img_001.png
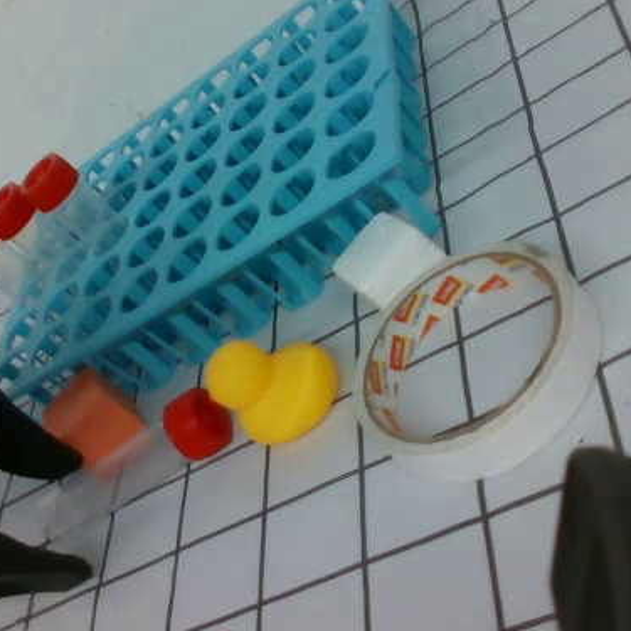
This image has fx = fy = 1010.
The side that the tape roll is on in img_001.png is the right.
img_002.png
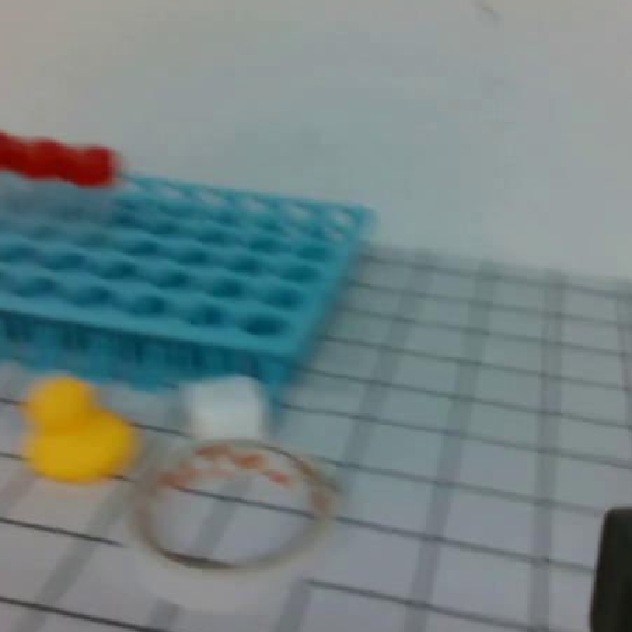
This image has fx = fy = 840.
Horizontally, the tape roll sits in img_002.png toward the left.
